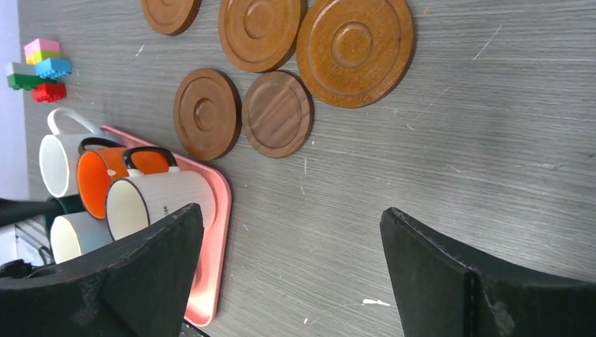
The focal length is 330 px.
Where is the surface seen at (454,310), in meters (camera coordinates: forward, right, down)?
(0.080, 0.038, 0.035)

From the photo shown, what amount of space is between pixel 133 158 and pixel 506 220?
387 mm

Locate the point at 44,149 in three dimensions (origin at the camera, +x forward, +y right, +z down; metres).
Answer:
(0.469, -0.362, -0.027)

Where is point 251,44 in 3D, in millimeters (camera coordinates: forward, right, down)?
(349, -49, -130)

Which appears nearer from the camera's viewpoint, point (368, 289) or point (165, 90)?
point (368, 289)

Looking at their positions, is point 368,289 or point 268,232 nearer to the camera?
point 368,289

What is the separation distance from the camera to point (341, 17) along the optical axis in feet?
0.965

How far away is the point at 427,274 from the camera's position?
9.6 centimetres

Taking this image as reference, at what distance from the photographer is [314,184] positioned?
0.337 m

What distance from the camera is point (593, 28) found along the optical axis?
211 millimetres

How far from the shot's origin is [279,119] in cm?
34.5

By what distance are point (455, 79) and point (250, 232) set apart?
265mm

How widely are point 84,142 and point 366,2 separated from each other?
39.4 centimetres

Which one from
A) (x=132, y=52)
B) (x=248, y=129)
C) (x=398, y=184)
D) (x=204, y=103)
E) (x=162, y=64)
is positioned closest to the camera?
(x=398, y=184)

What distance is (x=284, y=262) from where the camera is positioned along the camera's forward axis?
1.207ft

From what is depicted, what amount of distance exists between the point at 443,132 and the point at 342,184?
4.02 inches

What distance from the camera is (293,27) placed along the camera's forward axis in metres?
0.318

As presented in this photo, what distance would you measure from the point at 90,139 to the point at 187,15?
0.708ft

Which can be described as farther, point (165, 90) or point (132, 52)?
point (132, 52)

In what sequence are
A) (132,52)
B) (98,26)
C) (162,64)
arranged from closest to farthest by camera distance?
(162,64)
(132,52)
(98,26)

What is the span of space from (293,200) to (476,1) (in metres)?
0.236

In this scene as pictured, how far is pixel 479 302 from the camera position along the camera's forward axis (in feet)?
0.227

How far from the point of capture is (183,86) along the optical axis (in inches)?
16.21
